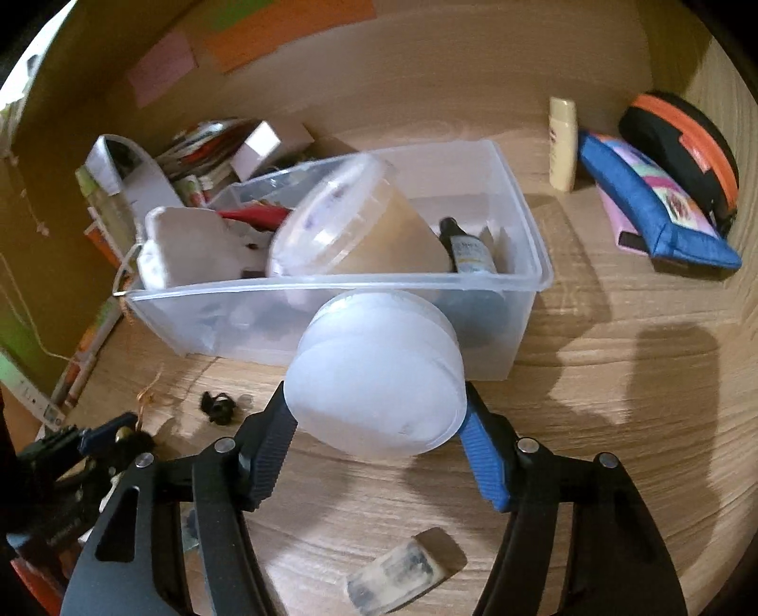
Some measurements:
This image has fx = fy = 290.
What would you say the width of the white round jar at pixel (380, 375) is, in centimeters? Approximately 5.9 cm
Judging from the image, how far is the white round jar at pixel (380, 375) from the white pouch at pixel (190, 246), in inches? Approximately 4.9 in
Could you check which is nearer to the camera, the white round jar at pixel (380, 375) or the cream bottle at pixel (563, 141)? The white round jar
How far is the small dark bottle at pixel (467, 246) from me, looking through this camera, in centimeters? Approximately 14.9 cm
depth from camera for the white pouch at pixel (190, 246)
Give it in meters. Approximately 0.133 m
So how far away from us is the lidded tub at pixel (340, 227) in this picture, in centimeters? Approximately 10.3 cm
